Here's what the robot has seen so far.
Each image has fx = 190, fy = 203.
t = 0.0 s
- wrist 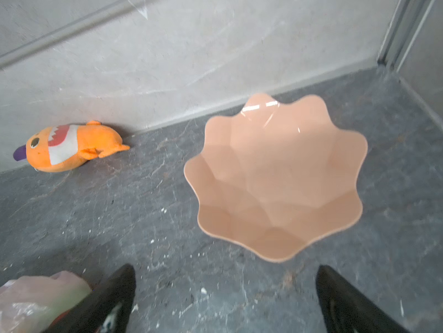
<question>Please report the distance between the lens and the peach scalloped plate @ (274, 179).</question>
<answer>about 322 mm</answer>
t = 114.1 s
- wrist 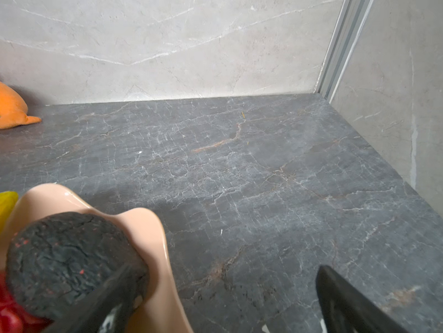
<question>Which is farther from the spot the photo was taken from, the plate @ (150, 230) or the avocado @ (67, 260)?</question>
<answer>the plate</answer>
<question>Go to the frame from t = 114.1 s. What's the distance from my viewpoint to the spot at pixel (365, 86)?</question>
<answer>about 357 mm</answer>
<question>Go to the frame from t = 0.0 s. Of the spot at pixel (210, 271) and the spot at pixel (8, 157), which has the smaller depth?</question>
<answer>the spot at pixel (210, 271)</answer>
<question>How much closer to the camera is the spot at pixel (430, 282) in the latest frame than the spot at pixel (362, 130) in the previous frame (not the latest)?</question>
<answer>152 mm</answer>
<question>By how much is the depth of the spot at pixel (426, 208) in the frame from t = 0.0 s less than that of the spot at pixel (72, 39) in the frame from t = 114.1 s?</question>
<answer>127 mm</answer>
